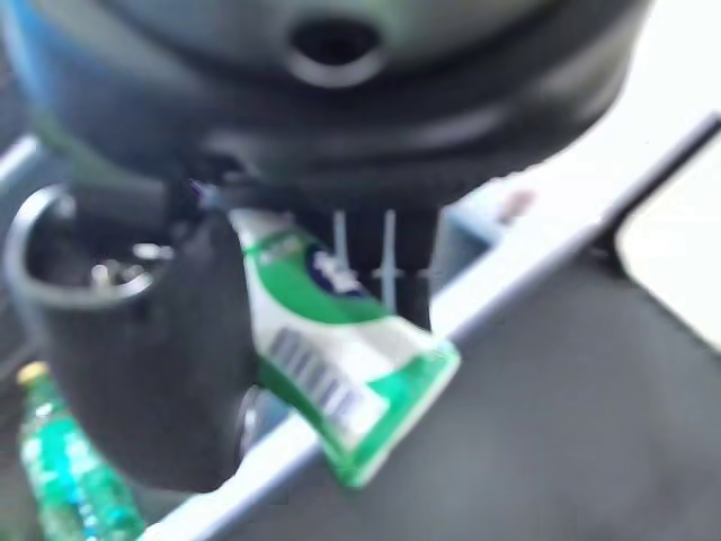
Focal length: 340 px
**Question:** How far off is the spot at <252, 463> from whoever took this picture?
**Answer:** 8.7 inches.

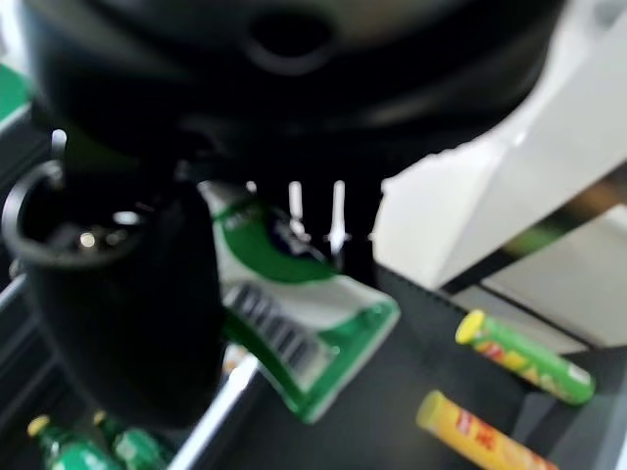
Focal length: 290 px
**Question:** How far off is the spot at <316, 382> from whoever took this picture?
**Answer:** 3.1 inches.

